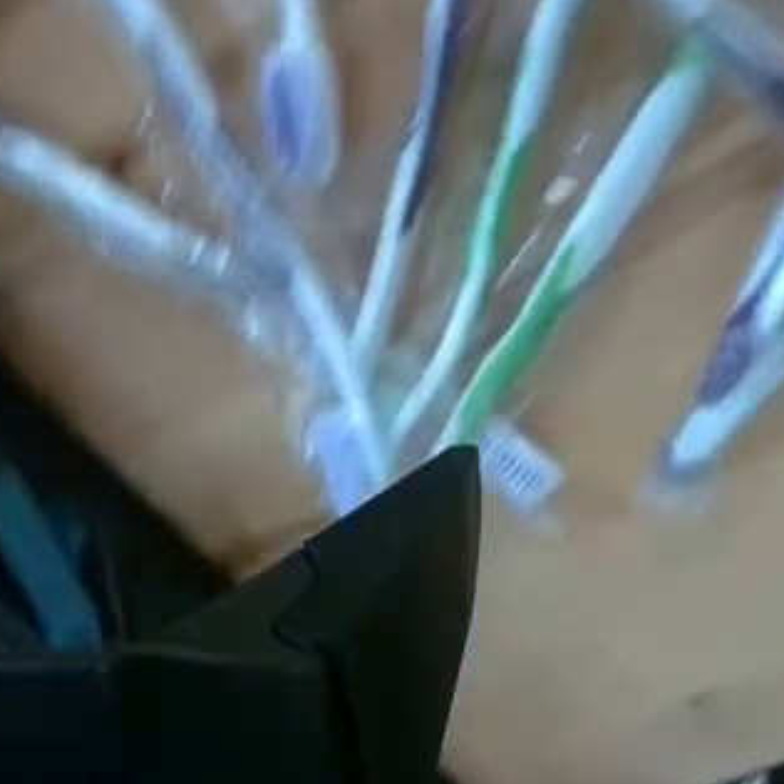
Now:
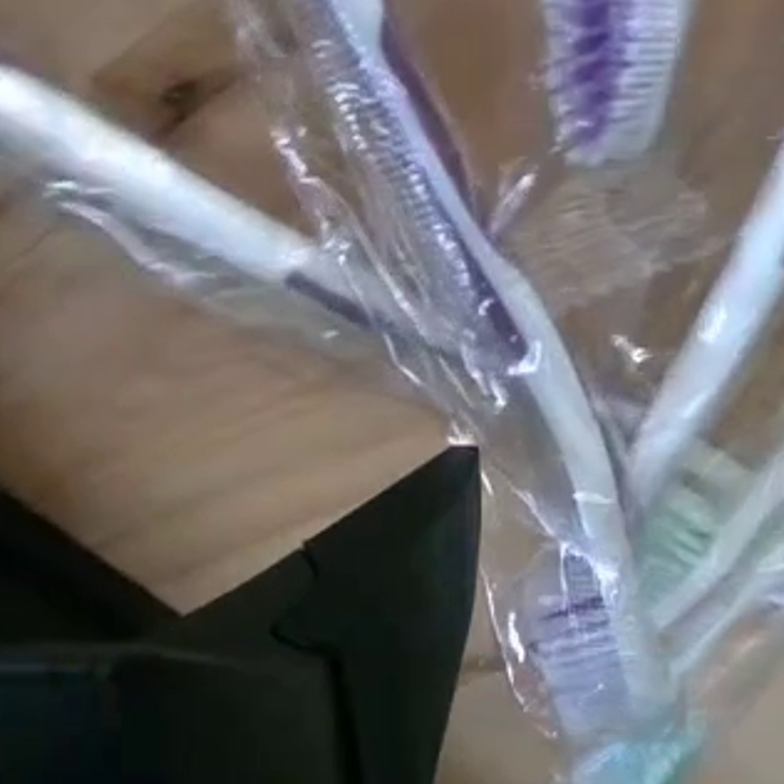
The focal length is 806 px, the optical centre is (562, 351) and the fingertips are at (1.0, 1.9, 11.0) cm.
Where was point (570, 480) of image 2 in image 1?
[323, 354]
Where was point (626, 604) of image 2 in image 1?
[371, 431]
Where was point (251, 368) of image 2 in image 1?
[159, 311]
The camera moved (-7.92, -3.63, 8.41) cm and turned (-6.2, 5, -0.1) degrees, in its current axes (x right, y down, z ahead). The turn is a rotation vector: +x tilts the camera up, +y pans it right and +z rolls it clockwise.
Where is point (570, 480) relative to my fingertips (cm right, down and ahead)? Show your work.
Same point in image 1: (323, 354)
Lens distortion: small
Without the rotation = (323, 354) rotated by (6.2, -5, 0.1) degrees = (243, 265)
Parallax in x = 243 - 570 = -327 px
Pixels from centre = 243 - 562 = -319 px
Depth = (focal length * move right - pixels from centre * move ahead) / parallax = (806 * (-7.92) - (-319) * 8.41) / (-327) = (-6383.52 - (-2682.79)) / (-327) = -3700.73 / (-327) = 11.3 cm
Right of the camera = (x - centre x) * depth / focal length = (570 - 562) * 11.3 / 806 = 0.1 cm
Down from the camera = (y - centre y) * depth / focal length = (480 - 351) * 11.3 / 806 = 1.8 cm
From the fingertips = (right, down, depth) - fingertips = (0.1, 1.8, 11.3) - (1.0, 1.9, 11.0) = (-0.9, -0.1, 0.3) cm
Is that point where the fingertips would close? yes
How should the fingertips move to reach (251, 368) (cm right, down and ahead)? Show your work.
Same point in image 1: (159, 311)
Lens distortion: small
Without the rotation = (159, 311) rotated by (6.2, -5, 0.1) degrees = (61, 218)
Parallax in x = 61 - 251 = -190 px
Pixels from centre = 61 - 562 = -501 px
Depth = (focal length * move right - pixels from centre * move ahead) / parallax = (806 * (-7.92) - (-501) * 8.41) / (-190) = (-6383.52 - (-4213.41)) / (-190) = -2170.11 / (-190) = 11.4 cm
Right of the camera = (x - centre x) * depth / focal length = (251 - 562) * 11.4 / 806 = -4.4 cm
Down from the camera = (y - centre y) * depth / focal length = (368 - 351) * 11.4 / 806 = 0.2 cm
From the fingertips = (right, down, depth) - fingertips = (-4.4, 0.2, 11.4) - (1.0, 1.9, 11.0) = (-5.4, -1.7, 0.4) cm
Is that point where the fingertips would close? no
